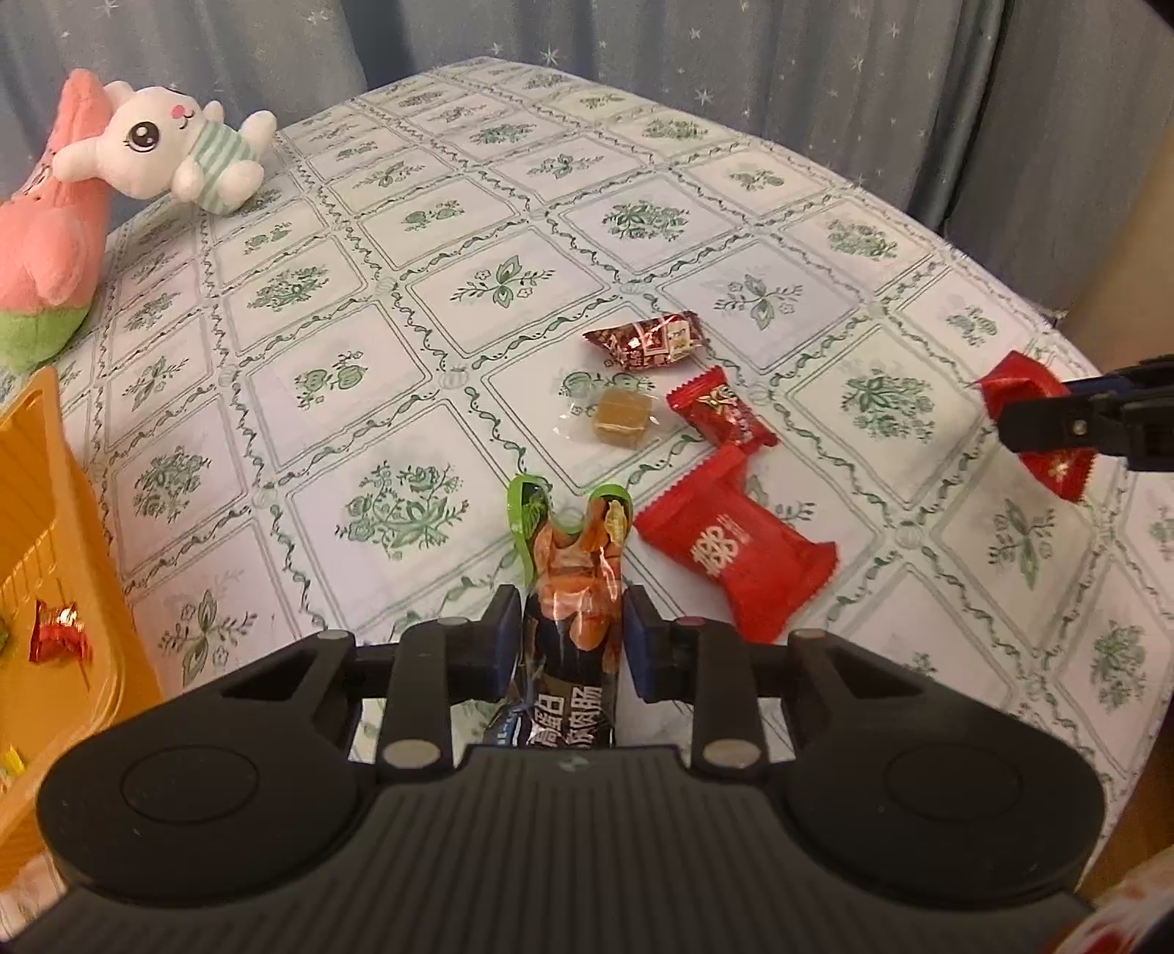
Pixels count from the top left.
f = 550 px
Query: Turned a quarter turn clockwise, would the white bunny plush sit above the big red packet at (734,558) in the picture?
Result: yes
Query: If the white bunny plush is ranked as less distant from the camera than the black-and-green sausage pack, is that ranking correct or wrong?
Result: wrong
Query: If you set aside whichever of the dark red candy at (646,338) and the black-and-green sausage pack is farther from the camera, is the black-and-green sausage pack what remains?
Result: yes
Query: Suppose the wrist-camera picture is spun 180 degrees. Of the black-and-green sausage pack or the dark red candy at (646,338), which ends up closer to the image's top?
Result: the black-and-green sausage pack
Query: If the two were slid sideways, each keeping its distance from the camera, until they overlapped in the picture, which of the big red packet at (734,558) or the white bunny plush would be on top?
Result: the big red packet
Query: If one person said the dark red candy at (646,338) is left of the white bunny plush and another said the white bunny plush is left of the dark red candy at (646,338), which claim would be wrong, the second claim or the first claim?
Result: the first claim
